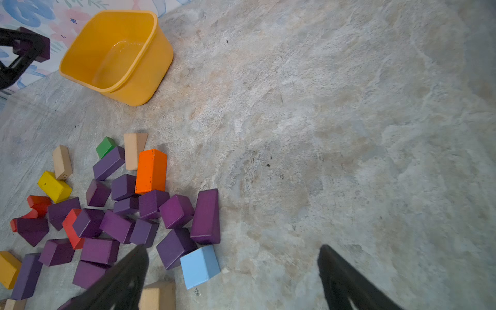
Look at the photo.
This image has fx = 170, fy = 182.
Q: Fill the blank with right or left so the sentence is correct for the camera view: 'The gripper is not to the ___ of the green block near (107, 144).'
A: Left
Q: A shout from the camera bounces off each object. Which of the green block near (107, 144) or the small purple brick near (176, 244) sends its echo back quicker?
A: The small purple brick
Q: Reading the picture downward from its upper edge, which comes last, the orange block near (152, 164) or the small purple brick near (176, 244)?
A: The small purple brick
